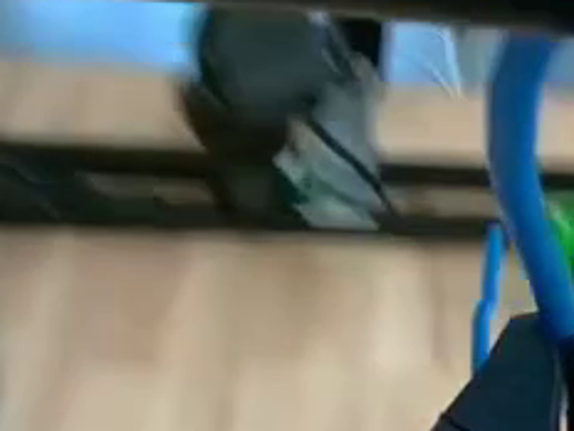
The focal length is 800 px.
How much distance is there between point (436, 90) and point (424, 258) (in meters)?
0.195

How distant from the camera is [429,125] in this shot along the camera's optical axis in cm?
66.1

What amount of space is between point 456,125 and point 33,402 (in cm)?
37.2

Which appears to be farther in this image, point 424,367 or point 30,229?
point 30,229

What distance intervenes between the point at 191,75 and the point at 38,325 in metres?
0.180

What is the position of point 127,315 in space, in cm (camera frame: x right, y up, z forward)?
(-9.5, -6.3, 54.2)

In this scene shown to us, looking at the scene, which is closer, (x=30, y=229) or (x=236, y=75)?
(x=236, y=75)

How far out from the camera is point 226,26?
1.564 ft

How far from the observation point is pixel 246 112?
1.633 ft

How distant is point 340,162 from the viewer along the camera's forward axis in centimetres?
59.5

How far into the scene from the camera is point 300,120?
0.535 metres

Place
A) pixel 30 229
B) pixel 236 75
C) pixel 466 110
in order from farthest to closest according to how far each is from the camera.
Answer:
pixel 466 110 > pixel 30 229 > pixel 236 75

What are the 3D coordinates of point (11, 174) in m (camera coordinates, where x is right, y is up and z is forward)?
(-0.169, 0.026, 0.565)

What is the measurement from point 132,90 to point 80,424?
1.006 feet

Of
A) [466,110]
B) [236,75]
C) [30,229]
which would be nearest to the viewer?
[236,75]

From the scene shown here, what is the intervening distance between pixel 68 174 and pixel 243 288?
155 millimetres

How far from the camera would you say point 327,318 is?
53.2 centimetres

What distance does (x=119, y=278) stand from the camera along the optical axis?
0.563 meters

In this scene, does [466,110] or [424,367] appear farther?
[466,110]

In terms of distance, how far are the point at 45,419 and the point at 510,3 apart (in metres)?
0.478

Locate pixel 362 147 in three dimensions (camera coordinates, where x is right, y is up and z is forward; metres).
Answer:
(0.059, 0.052, 0.609)

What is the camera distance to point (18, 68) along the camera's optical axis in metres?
0.724

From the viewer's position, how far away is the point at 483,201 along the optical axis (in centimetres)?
59.0
